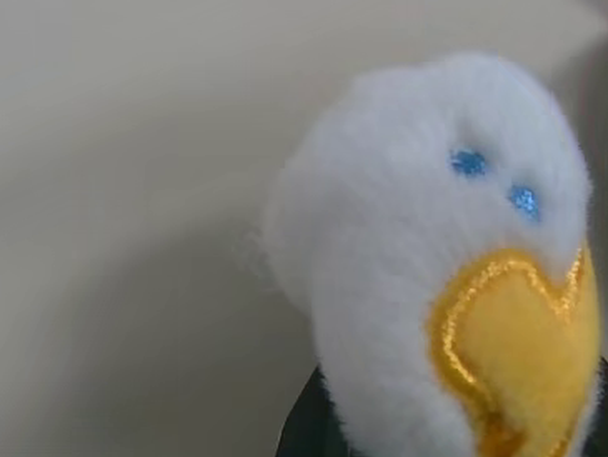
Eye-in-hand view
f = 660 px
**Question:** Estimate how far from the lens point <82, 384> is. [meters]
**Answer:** about 0.104 meters

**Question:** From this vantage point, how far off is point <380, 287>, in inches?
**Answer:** about 2.4 inches

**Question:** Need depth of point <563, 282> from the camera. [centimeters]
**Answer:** about 6.5 centimeters

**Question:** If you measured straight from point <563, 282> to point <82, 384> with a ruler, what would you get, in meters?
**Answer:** about 0.074 meters

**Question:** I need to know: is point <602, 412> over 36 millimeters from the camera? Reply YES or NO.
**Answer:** YES

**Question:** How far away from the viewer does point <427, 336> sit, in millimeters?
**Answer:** about 59 millimeters

